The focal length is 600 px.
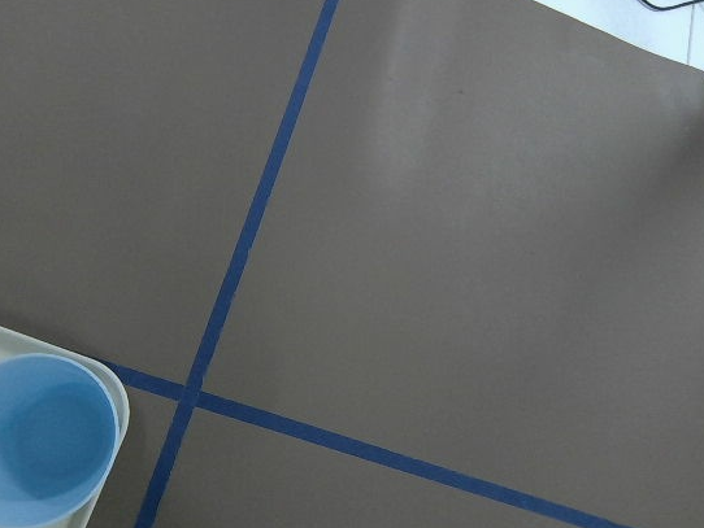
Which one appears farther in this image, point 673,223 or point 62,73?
point 673,223

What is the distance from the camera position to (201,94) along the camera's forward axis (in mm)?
422

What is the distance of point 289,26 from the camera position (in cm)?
45.5

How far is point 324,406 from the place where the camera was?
39.0 centimetres

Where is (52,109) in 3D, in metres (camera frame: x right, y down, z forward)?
(-0.198, -0.102, 0.391)

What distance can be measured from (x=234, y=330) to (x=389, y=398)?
0.112 metres

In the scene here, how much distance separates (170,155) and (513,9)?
0.316 m

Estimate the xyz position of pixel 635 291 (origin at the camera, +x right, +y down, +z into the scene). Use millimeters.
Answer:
(220, 21, 477)

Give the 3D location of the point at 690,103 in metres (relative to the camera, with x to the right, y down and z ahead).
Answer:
(0.298, -0.142, 0.543)

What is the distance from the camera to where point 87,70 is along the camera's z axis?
0.404 metres

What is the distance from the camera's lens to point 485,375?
426mm

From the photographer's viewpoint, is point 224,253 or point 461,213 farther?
point 461,213

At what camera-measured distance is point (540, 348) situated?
44.3cm

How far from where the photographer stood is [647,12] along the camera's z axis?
0.709 m

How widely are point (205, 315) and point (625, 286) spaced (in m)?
0.319

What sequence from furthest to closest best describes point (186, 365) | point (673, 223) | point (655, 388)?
point (673, 223) → point (655, 388) → point (186, 365)

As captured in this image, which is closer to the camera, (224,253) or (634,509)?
(224,253)

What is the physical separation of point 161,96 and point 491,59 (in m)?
0.264

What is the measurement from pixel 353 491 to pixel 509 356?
14.5 centimetres

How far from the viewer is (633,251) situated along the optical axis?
0.486 m

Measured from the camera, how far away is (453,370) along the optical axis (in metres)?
0.421

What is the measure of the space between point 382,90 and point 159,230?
0.199m

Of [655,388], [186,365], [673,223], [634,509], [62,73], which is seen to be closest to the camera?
[186,365]
